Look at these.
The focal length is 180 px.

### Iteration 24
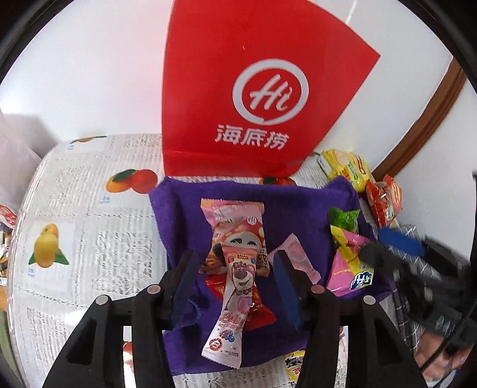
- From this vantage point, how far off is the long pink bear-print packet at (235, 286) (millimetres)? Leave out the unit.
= 150
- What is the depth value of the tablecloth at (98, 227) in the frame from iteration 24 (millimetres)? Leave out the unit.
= 188
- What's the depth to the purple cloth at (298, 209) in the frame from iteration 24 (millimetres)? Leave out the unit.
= 276

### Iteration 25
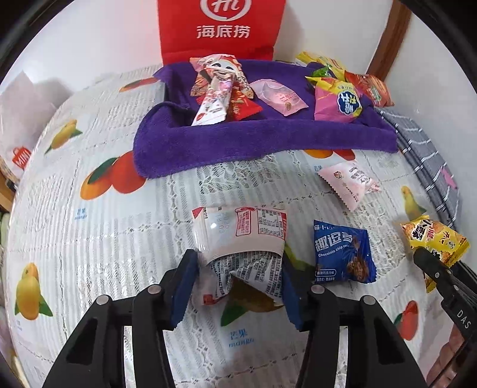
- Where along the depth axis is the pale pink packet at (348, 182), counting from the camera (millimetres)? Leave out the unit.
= 156
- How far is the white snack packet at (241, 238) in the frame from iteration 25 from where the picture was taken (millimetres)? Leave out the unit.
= 107

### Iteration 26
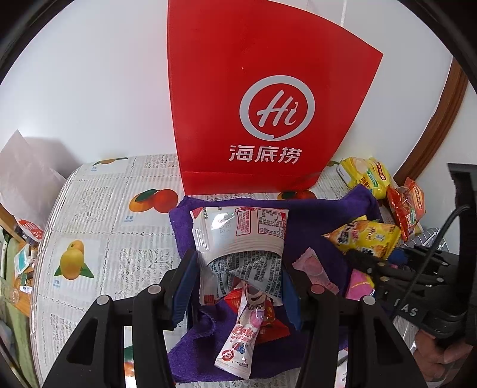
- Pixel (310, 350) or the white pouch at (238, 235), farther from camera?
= white pouch at (238, 235)
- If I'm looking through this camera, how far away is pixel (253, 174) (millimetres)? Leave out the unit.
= 258
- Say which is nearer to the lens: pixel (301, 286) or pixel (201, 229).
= pixel (301, 286)
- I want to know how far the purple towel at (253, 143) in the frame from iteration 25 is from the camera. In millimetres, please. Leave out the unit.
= 158
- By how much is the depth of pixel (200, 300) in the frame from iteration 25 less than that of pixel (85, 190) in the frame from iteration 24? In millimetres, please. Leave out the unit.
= 100

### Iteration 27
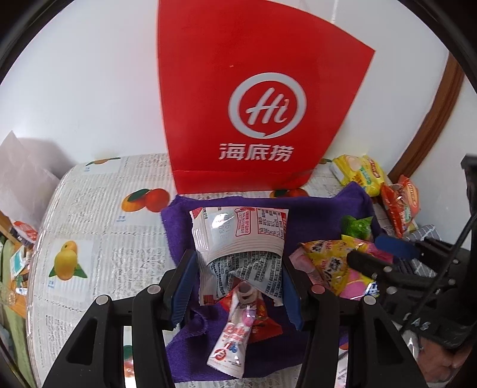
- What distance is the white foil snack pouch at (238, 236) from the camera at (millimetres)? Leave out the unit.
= 106
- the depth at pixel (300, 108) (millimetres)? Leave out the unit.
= 174
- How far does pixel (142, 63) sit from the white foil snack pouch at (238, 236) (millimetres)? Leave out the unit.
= 287
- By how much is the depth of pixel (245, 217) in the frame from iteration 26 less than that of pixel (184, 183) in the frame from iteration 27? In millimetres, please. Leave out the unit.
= 153
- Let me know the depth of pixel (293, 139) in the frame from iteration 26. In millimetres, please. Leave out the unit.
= 208
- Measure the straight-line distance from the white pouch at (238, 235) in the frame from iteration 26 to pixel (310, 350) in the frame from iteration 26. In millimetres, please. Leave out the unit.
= 74
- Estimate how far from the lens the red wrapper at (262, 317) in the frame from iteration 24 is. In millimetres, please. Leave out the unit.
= 164
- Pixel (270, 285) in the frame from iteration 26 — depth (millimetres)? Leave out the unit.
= 94
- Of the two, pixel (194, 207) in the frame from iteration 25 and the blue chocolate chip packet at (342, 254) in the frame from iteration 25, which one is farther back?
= pixel (194, 207) in the frame from iteration 25
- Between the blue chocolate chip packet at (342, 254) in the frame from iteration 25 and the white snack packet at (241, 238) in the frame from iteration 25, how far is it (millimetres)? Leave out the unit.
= 79
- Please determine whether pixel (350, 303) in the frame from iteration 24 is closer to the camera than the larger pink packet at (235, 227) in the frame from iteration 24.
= yes
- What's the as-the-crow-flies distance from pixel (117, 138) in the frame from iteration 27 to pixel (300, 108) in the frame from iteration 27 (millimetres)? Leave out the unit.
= 324
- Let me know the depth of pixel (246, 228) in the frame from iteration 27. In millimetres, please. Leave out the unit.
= 108
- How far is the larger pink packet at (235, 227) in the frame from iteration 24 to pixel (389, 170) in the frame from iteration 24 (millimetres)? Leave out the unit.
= 657
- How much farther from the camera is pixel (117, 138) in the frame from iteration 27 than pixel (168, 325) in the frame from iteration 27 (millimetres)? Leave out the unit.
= 225
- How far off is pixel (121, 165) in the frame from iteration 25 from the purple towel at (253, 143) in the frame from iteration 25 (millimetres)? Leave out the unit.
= 133
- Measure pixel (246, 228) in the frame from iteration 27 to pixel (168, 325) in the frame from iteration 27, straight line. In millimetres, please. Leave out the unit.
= 69
